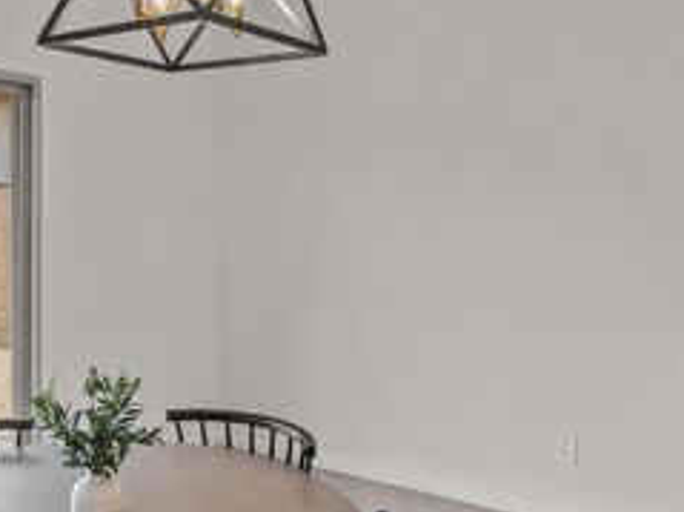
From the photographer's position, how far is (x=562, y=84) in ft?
13.4

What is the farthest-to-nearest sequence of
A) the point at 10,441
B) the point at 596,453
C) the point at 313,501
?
the point at 596,453
the point at 10,441
the point at 313,501

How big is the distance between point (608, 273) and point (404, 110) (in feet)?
4.12

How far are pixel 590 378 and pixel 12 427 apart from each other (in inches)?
105

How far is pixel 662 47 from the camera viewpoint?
153 inches

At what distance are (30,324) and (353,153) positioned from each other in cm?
198

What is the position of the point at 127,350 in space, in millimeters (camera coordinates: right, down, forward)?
(-1138, 496, 4189)

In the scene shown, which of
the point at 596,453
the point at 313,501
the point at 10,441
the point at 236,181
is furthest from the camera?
the point at 236,181

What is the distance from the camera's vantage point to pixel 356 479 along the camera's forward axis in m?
4.61

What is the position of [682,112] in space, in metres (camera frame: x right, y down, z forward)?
(1.39, -0.62, 3.88)

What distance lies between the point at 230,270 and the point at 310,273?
54 cm

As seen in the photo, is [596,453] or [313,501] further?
[596,453]

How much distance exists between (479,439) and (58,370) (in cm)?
211

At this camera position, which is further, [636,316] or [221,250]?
[221,250]

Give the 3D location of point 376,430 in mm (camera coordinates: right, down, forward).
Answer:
(141, 938, 4606)

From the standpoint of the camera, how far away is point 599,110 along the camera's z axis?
403 cm

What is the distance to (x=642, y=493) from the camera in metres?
4.05

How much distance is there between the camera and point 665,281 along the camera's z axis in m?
3.96

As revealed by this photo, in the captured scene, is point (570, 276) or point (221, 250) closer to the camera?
point (570, 276)

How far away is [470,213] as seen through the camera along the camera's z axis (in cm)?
431

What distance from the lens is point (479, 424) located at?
14.3 feet

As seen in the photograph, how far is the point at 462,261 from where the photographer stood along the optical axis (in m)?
4.35

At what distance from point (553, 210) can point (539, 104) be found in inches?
19.8
